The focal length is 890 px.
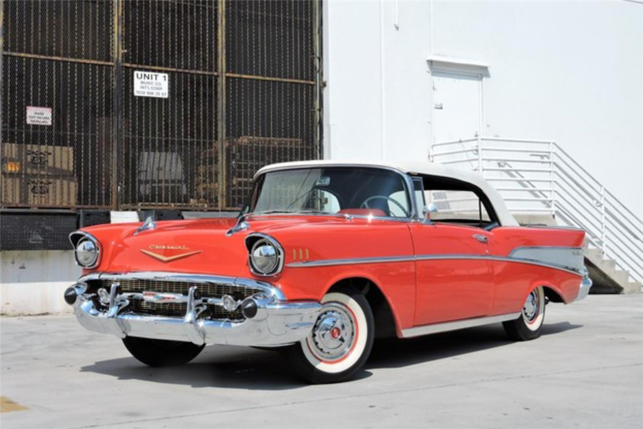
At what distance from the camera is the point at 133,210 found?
11.9m

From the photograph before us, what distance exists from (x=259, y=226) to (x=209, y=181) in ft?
23.4

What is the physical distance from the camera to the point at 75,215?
442 inches

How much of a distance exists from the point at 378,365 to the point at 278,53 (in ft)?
26.0

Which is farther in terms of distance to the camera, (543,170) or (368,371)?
(543,170)

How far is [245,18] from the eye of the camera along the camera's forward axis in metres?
13.1

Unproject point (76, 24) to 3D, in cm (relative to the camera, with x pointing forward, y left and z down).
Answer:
(1183, 324, -251)

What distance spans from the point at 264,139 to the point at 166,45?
1950 mm

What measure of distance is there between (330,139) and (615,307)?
4.82 metres

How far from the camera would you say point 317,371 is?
17.9 feet

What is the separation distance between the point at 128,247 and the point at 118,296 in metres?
0.34

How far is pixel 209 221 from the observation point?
639cm

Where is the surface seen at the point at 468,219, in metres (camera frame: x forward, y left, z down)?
(7.71, -1.27, 0.04)

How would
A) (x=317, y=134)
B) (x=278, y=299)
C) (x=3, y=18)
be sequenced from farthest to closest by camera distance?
(x=317, y=134)
(x=3, y=18)
(x=278, y=299)

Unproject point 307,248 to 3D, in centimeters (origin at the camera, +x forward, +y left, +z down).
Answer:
(538, 8, 21)

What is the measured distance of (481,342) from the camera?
7637 millimetres

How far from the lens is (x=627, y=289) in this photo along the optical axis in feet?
45.7

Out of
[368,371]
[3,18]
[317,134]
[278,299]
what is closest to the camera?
[278,299]

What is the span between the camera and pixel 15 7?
11375mm

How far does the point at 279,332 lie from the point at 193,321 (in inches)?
20.4

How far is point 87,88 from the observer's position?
11852 millimetres

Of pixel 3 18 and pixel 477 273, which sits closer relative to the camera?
pixel 477 273

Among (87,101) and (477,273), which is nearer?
(477,273)
